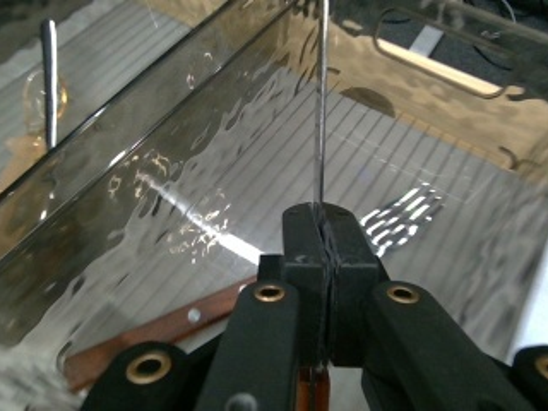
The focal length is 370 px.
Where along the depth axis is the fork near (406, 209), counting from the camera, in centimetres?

21.9 centimetres

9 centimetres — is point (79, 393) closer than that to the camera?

no

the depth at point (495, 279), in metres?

0.159 metres

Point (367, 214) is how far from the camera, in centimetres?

21.8 centimetres

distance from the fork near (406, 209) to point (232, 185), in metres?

0.105 metres

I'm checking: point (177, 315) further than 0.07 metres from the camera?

yes

